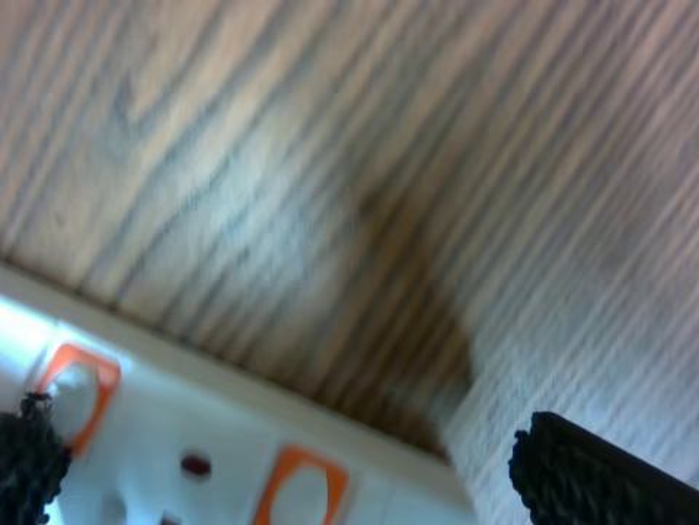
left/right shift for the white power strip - Left: 18 millimeters.
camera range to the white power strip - 99 millimeters.
